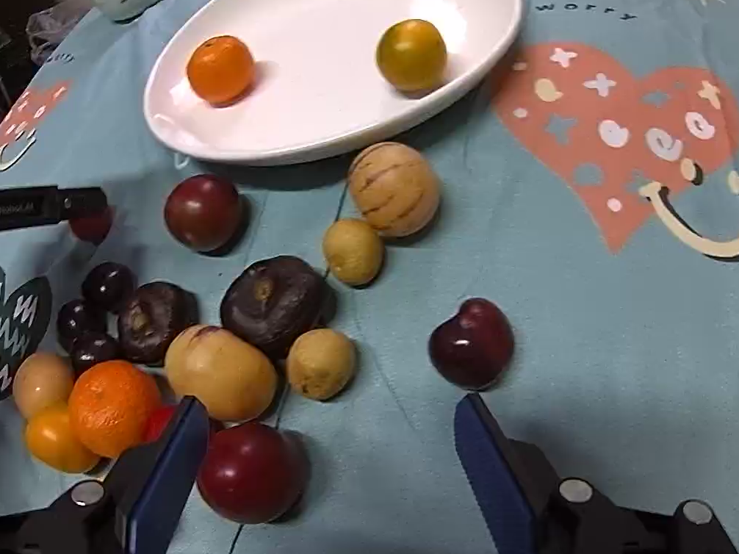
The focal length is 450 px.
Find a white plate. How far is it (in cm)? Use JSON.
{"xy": [311, 17], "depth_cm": 30.0}
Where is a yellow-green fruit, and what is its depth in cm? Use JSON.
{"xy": [352, 246], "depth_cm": 18.4}
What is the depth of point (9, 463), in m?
0.21
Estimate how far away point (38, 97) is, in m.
0.43
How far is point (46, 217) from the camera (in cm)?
18.4
